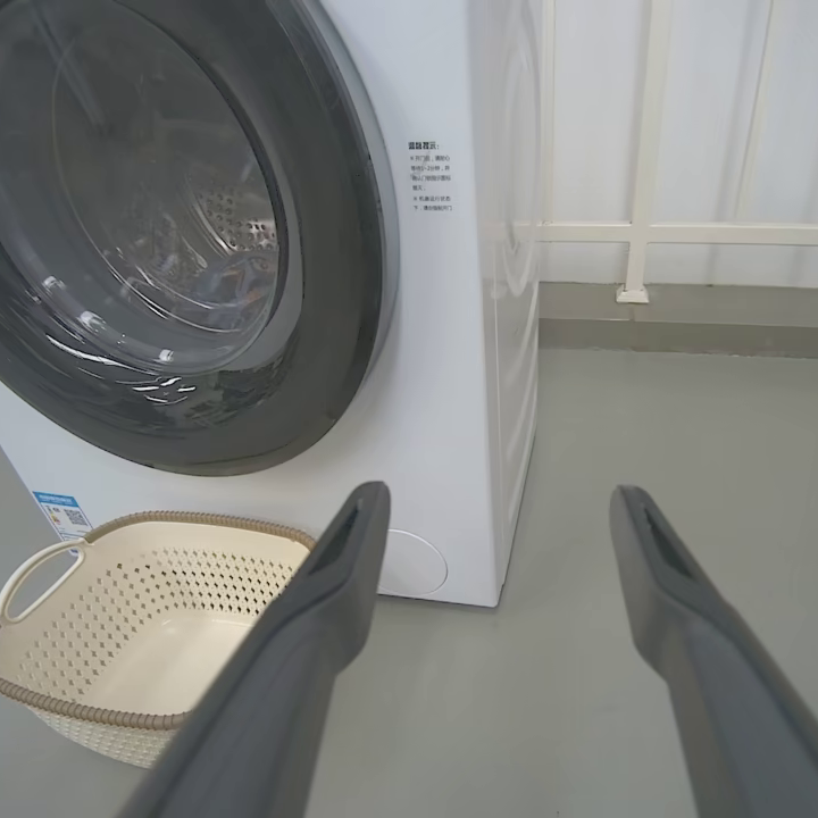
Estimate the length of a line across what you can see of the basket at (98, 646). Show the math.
Actual size ≈ 22.7 cm
Opposite edges: (44, 720), (198, 513)
Size in the image = √((198 − 44)² + (720 − 513)²) = 258 px
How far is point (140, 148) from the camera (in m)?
0.44
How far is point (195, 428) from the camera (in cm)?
49.5
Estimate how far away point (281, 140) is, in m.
0.37
